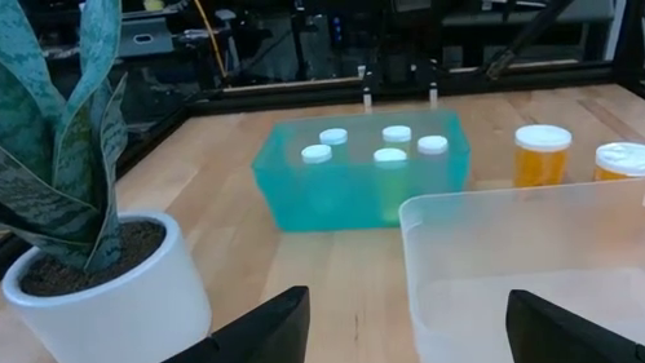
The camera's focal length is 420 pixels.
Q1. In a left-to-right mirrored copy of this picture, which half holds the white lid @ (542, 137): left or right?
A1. left

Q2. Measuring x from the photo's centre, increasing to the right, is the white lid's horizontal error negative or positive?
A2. positive

